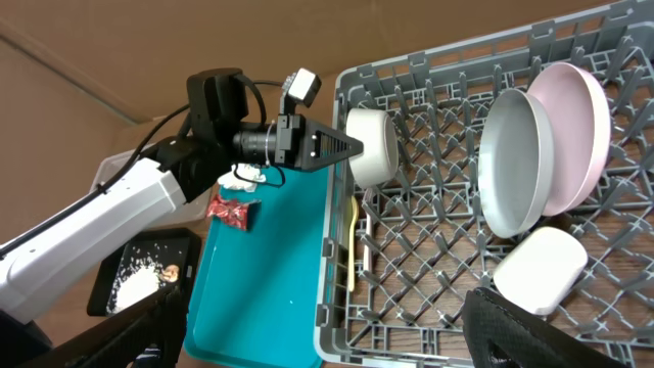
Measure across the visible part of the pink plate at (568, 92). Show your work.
Actual span ≈ 16.2 cm
Edges: (563, 62), (582, 202)
Span in pixels = √((582 − 563)² + (202 − 62)²) = 141 px
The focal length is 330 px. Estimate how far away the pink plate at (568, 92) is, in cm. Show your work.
Depth = focal length × actual span / span in pixels = 330 × 16.2 / 141 = 37.9 cm
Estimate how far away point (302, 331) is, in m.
0.55
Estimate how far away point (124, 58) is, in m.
0.83
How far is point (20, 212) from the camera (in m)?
0.84
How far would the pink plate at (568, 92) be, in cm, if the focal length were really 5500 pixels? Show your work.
Depth = focal length × actual span / span in pixels = 5500 × 16.2 / 141 = 631.9 cm
